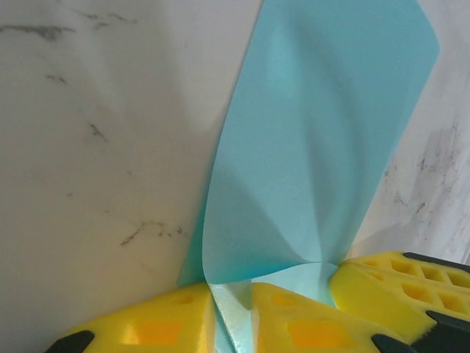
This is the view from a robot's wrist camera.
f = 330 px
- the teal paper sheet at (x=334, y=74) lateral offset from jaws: right: 0.030 m
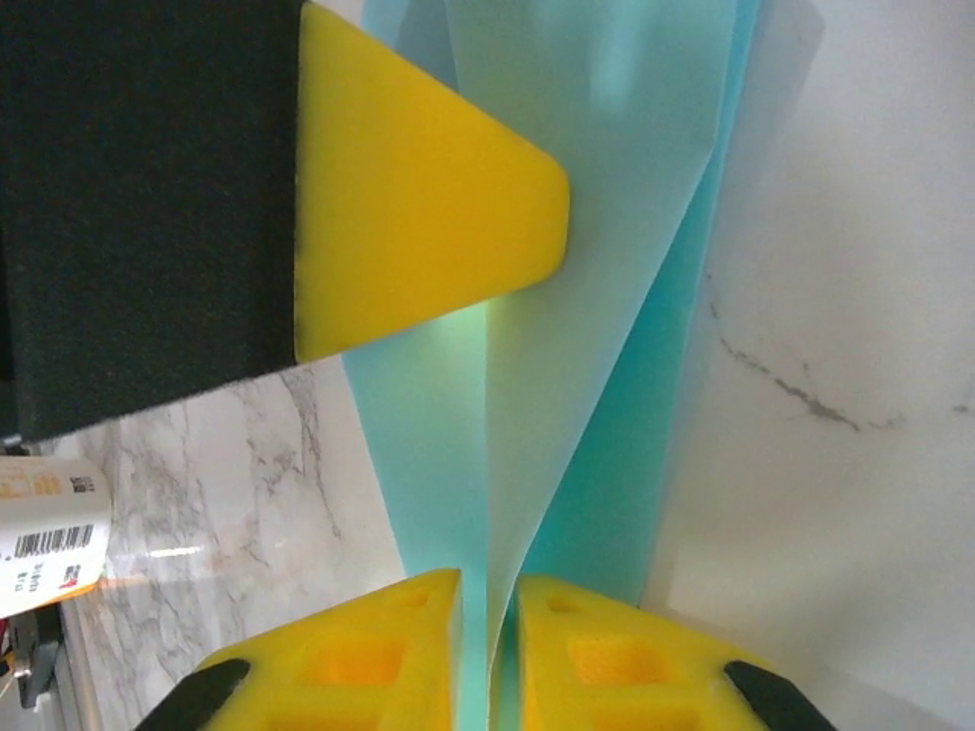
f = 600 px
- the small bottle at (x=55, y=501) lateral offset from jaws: left: 0.183 m
